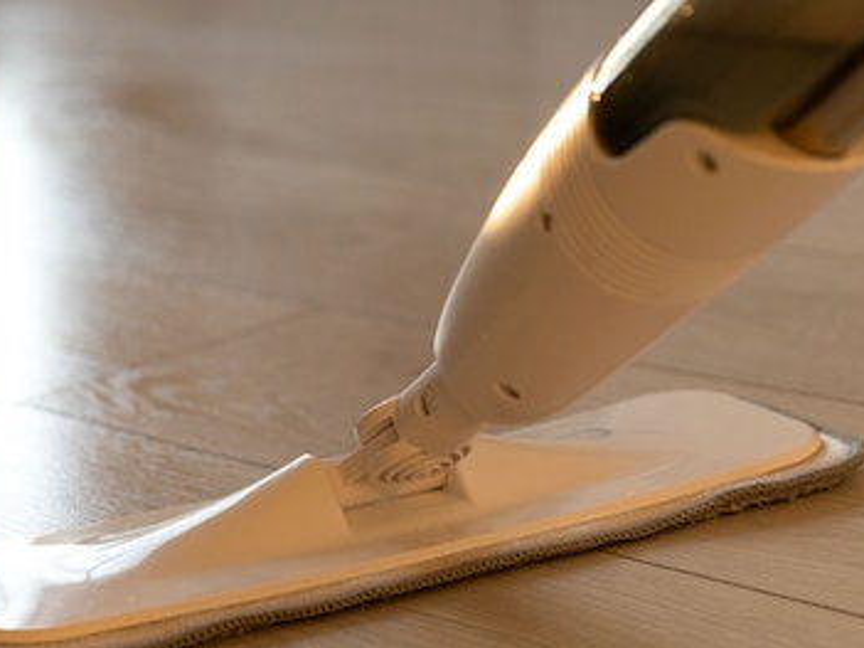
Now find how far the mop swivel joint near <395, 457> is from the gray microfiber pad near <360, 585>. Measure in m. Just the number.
0.06

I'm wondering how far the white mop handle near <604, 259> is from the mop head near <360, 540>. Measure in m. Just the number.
0.19

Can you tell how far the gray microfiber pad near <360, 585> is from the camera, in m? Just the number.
1.20

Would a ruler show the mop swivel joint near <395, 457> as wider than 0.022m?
yes

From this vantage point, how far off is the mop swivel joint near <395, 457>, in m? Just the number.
1.23

